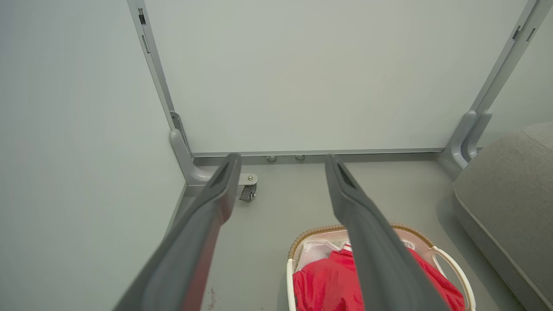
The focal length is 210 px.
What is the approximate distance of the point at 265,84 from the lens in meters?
0.573

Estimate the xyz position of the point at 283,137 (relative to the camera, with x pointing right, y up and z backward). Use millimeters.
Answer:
(21, 37, -687)

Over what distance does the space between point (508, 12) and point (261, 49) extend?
2.096ft

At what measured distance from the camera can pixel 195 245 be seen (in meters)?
0.065

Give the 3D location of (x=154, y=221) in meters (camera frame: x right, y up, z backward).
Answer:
(-0.255, -0.151, -0.432)

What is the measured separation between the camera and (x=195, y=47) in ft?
1.655

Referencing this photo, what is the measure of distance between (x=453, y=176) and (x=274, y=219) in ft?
2.224

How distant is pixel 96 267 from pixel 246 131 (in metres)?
0.471

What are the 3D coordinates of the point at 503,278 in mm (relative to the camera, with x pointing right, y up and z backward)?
(505, -290, -435)

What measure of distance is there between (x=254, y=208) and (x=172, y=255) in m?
0.593

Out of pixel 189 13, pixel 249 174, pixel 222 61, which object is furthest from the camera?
pixel 249 174

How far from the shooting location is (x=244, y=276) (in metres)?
0.485

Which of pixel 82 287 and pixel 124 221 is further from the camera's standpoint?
pixel 124 221

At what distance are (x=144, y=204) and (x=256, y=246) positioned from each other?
28.8cm

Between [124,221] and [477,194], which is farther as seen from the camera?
[477,194]

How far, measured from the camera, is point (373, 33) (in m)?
0.513

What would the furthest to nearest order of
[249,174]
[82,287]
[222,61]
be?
[249,174]
[222,61]
[82,287]

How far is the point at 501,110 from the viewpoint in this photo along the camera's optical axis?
67.9 cm

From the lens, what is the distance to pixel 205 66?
534 mm

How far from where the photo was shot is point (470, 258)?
518 millimetres

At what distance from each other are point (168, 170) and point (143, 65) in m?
0.237

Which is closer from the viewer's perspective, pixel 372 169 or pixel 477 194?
pixel 477 194

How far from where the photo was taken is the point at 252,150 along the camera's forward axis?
710 millimetres
